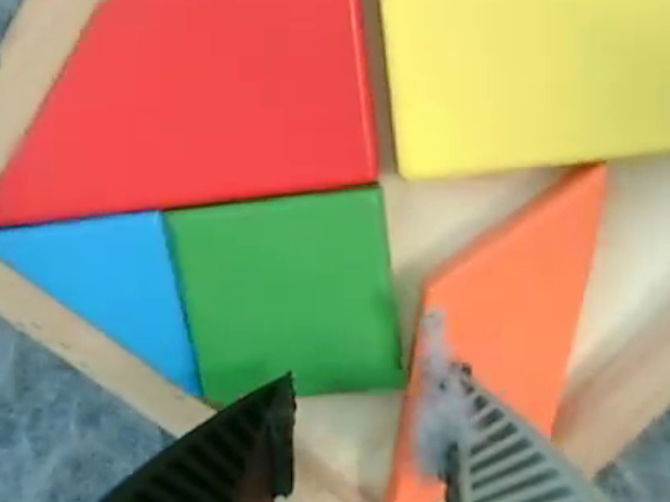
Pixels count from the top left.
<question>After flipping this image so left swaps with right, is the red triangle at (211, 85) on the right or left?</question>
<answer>right</answer>
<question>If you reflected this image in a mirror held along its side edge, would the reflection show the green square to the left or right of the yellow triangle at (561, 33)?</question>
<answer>right</answer>
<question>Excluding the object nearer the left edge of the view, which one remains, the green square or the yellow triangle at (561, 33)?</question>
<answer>the yellow triangle</answer>
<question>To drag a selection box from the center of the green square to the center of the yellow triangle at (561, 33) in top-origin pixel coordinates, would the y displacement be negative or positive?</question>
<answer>negative</answer>
